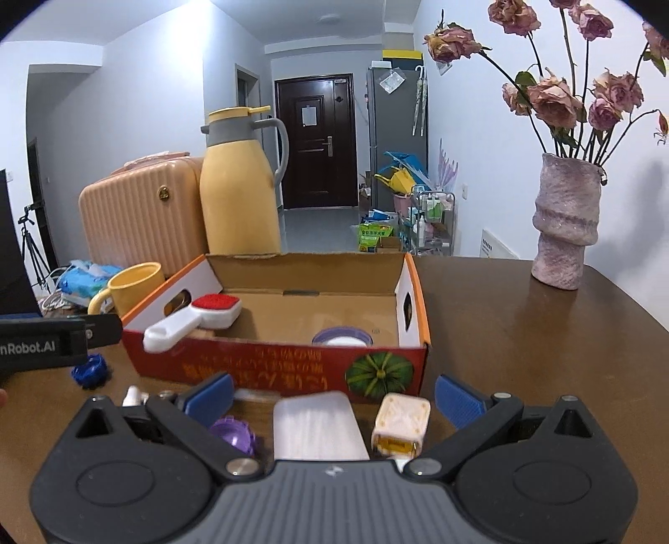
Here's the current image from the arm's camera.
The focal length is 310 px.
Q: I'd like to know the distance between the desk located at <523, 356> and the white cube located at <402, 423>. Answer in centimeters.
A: 20.5cm
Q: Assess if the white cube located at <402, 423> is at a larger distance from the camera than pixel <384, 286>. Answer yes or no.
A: no
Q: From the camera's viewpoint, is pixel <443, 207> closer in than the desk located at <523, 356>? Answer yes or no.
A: no
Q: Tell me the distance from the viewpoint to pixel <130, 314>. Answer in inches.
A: 12.1in
